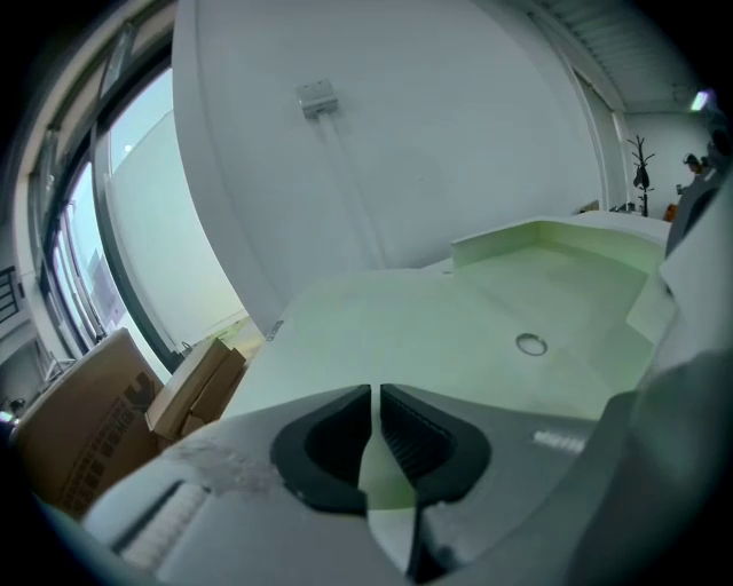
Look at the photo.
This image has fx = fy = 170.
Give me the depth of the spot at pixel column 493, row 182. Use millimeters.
404 mm.
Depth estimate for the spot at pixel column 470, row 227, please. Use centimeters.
44 cm.
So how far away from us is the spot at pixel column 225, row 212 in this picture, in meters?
0.31 m.
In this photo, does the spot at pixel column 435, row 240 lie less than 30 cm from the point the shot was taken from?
No.
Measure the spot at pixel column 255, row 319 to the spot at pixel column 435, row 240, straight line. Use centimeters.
52 cm.
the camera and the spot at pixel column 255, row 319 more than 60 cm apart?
No.
